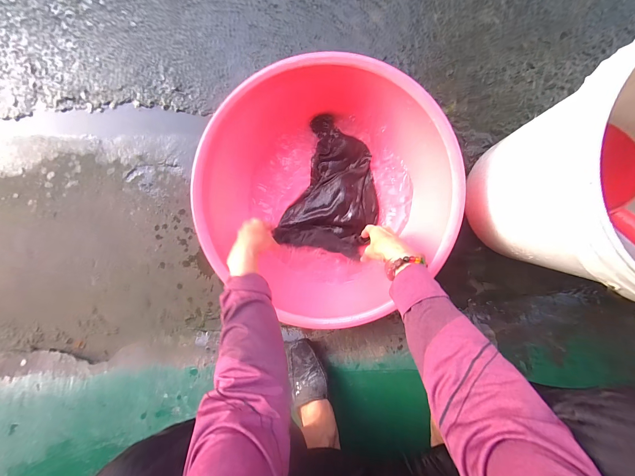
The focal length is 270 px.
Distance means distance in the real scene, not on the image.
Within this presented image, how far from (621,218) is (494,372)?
34.7 centimetres

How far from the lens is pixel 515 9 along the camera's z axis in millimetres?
566

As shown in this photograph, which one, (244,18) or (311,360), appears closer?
(311,360)

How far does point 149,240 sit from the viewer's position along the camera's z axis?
67.3 cm

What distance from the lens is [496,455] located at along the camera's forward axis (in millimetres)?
218

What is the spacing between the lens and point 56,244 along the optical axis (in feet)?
2.288

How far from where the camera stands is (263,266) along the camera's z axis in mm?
609

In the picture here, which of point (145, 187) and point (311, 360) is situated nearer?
point (311, 360)

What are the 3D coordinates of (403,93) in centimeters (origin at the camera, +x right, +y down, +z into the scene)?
(15.0, -25.2, 46.9)

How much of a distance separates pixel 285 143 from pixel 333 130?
4.30 inches

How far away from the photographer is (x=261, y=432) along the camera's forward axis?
0.855 feet

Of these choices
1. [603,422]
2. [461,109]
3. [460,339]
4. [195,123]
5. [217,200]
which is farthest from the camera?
[195,123]

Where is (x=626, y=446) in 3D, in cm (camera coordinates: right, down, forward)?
(21.9, 14.8, 19.1)

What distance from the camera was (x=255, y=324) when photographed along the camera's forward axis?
1.159 feet

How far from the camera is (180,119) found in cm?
65.7

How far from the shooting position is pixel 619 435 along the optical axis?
0.195m

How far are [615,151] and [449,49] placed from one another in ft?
1.187

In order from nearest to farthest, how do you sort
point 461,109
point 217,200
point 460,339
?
point 460,339, point 217,200, point 461,109

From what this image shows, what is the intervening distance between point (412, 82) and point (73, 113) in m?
0.826

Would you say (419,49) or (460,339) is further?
(419,49)

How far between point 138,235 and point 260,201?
1.081 ft

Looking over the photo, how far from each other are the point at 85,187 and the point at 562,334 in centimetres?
114.4

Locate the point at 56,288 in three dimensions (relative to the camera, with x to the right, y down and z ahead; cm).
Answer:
(-68.1, 13.2, 70.1)
